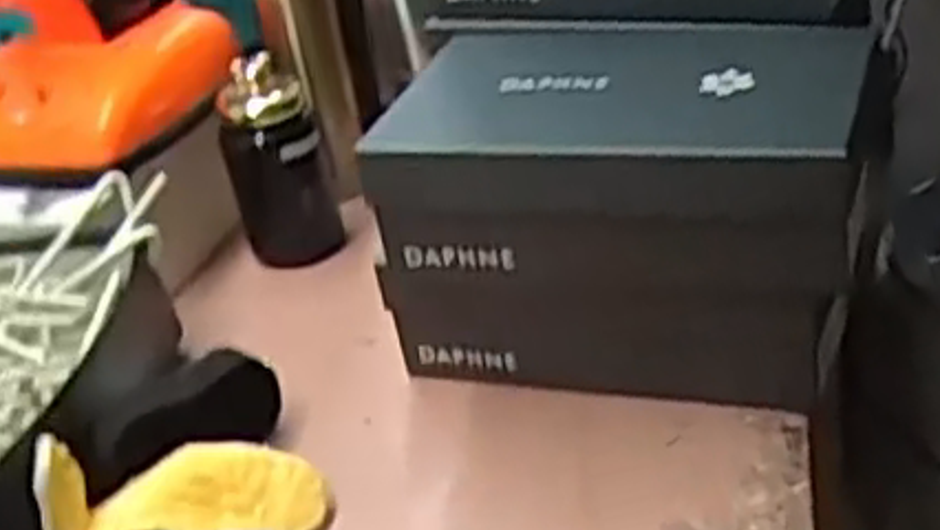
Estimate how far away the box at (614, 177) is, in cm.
87.4
